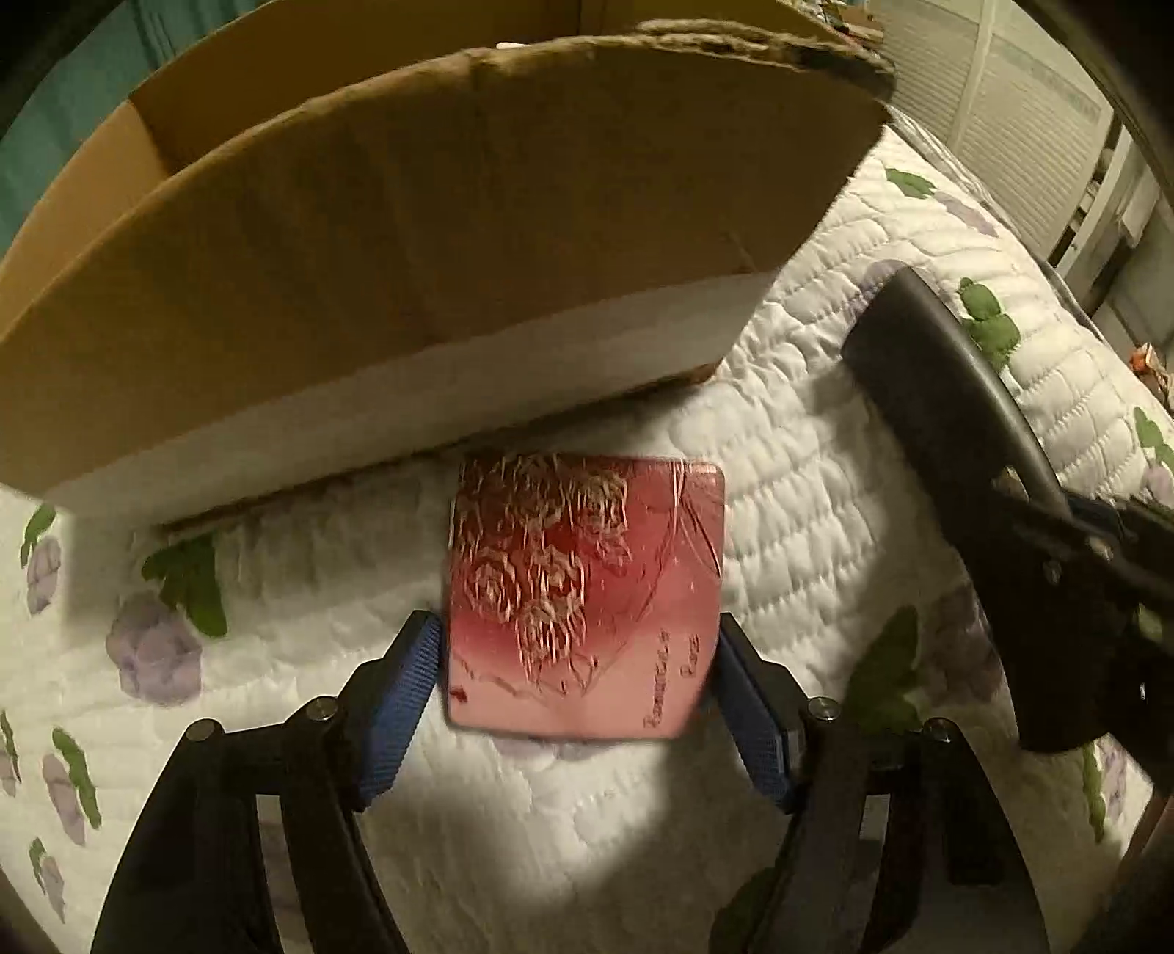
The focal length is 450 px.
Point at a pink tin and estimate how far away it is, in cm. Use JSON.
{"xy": [588, 588], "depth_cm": 10.0}
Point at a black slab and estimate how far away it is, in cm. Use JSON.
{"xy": [947, 390], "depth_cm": 8.2}
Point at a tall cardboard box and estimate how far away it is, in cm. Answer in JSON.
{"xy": [441, 257], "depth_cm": 5.1}
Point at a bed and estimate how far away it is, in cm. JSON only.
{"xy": [808, 478], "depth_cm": 11.1}
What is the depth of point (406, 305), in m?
0.057
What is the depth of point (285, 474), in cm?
9.2
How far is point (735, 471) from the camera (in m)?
0.113
